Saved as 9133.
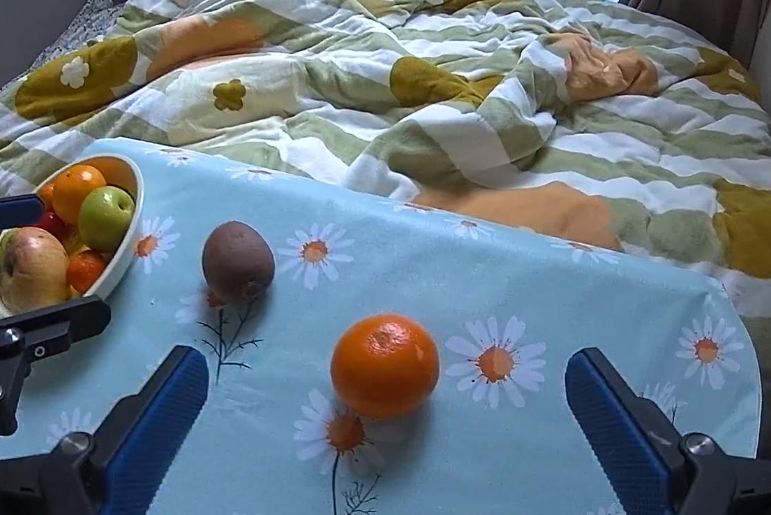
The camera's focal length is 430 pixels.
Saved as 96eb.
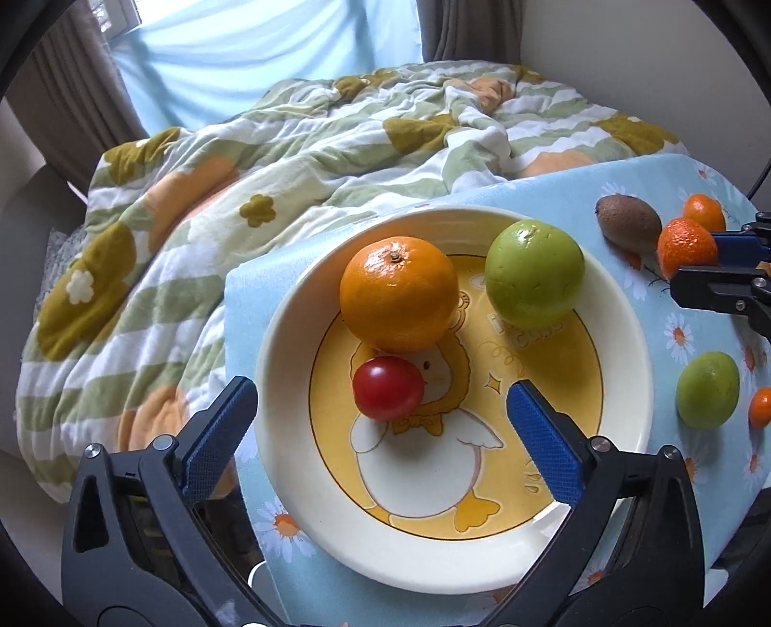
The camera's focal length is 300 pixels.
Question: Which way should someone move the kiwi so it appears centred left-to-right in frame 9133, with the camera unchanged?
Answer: right

